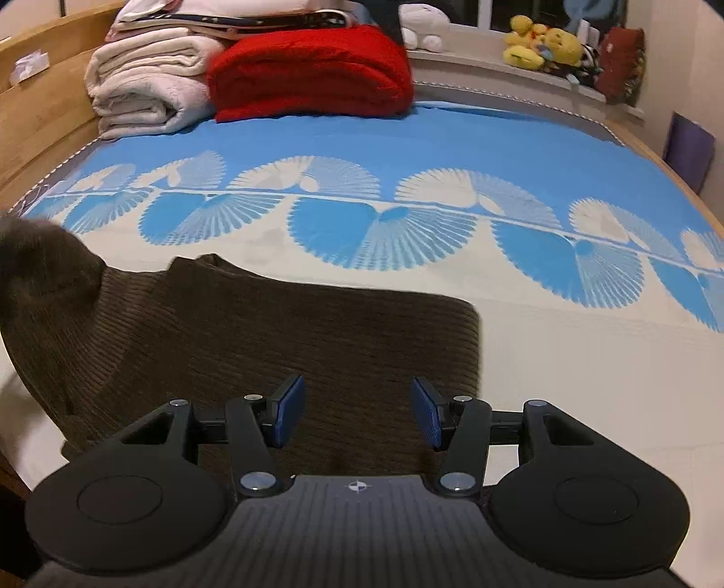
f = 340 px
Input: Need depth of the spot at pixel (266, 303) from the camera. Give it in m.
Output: about 0.300 m
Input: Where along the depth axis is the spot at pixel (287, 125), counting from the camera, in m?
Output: about 0.754 m
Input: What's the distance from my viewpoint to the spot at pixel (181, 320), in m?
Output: about 0.303 m
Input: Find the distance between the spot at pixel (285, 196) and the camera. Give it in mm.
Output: about 512 mm
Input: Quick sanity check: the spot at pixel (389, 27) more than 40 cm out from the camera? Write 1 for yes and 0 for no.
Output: 1
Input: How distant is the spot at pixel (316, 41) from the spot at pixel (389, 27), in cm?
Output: about 26.7 cm
